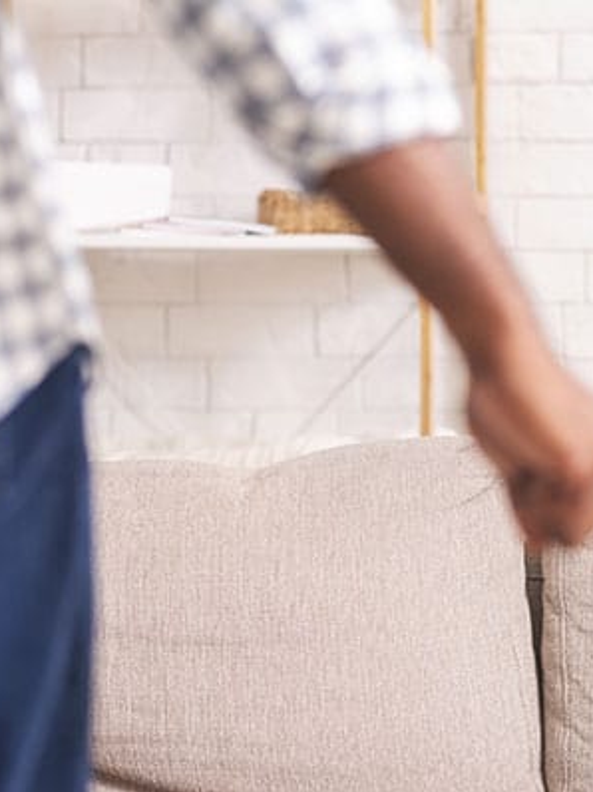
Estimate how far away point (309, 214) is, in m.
4.802
